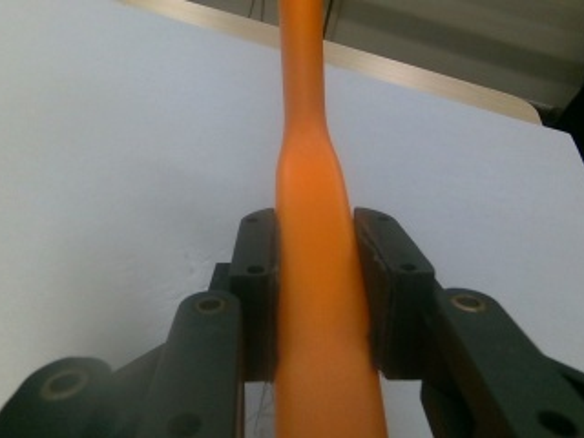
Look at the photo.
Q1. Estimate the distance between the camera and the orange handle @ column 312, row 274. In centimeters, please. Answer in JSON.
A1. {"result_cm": 9.0}

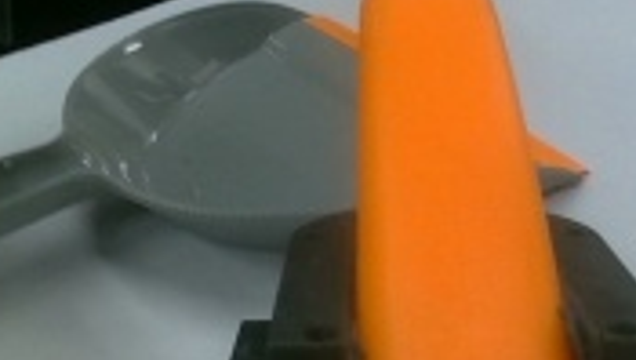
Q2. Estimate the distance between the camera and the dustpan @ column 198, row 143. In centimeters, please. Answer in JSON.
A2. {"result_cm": 32.3}

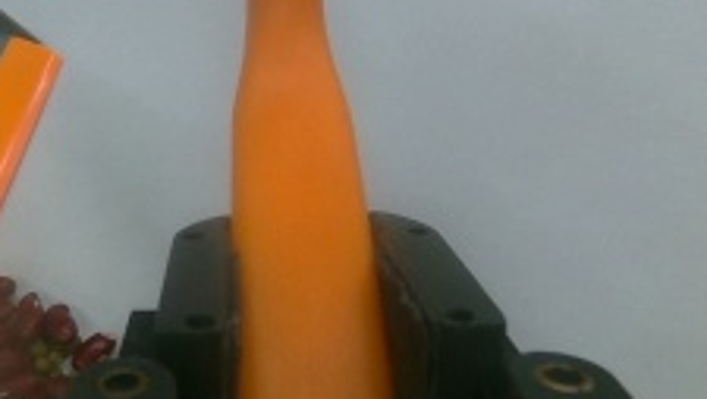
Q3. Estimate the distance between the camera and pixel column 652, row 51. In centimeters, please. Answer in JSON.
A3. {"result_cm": 27.2}

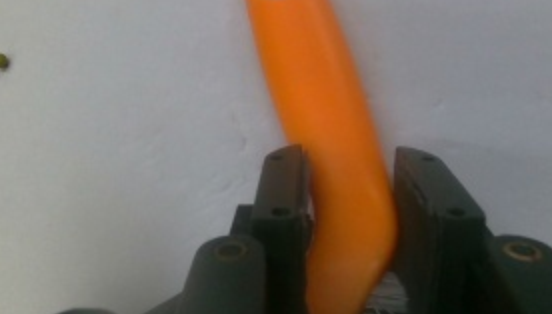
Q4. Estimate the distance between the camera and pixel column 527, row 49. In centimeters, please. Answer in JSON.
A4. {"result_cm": 11.7}

